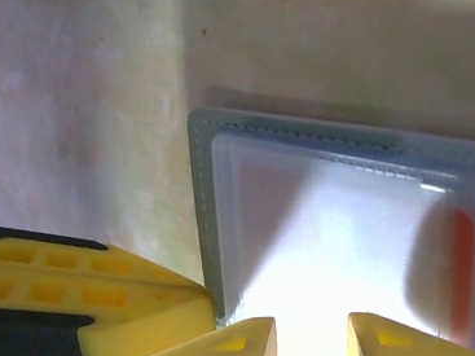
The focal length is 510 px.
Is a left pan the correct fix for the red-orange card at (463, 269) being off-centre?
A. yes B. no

B

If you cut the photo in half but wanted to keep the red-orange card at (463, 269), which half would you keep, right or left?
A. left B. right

B

